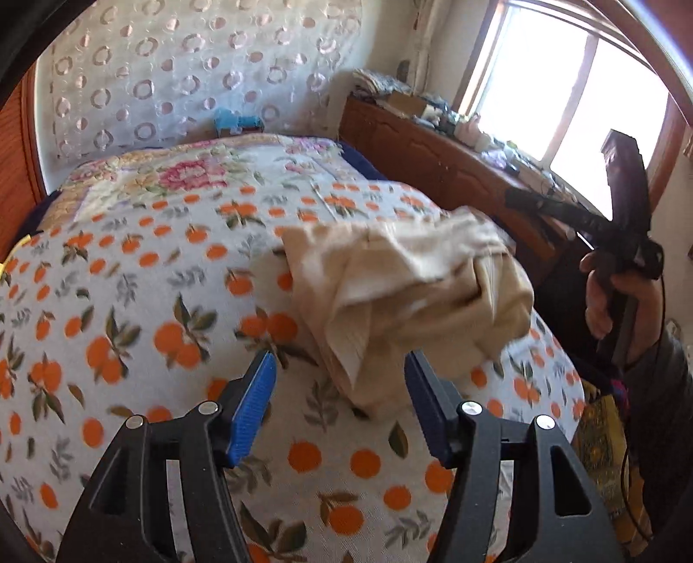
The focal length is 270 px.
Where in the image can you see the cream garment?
[403, 286]

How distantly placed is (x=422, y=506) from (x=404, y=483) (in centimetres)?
2.2

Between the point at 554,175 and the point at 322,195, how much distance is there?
5.198ft

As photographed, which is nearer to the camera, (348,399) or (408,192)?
(348,399)

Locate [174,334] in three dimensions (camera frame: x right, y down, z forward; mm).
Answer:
(-119, 31, 164)

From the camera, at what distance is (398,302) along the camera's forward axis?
16.2 cm

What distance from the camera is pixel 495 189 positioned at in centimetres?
111.1

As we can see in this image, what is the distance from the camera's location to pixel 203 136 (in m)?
1.462

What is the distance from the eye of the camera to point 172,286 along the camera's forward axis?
18.9 cm

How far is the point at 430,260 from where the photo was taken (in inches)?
7.04

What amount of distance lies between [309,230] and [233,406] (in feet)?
0.600

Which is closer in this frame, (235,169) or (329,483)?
(329,483)

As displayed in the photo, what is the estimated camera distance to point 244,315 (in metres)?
0.192

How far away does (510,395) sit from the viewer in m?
0.202

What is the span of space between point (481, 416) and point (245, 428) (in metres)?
0.074

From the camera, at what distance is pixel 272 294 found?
0.694ft

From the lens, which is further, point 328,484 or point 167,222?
point 167,222

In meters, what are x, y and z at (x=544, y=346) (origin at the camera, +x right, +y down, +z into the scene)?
(0.263, 0.071, 0.264)
